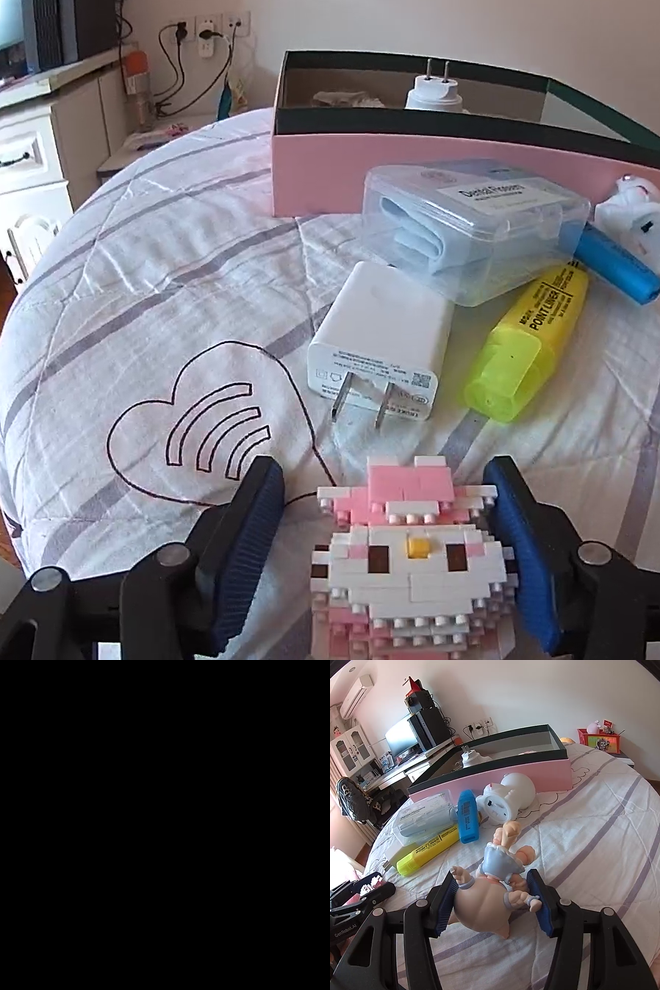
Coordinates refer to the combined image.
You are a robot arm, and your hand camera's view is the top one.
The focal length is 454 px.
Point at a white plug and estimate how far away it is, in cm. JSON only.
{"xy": [435, 91], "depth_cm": 27.2}
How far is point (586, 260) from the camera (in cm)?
19.3
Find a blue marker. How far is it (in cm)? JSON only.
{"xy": [617, 264], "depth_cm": 18.3}
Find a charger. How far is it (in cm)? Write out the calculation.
Location: (382, 337)
Edge pixels: (315, 333), (442, 360)
Apparent size = √((442 - 315)² + (360 - 333)²) = 130 px
True size ≈ 3.8 cm
Distance from the camera = focal length × true size / apparent size = 454 × 3.8 / 130 = 13.3 cm
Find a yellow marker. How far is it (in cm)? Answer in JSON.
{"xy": [529, 337], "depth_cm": 14.6}
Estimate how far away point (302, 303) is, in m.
0.171
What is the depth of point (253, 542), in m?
0.088
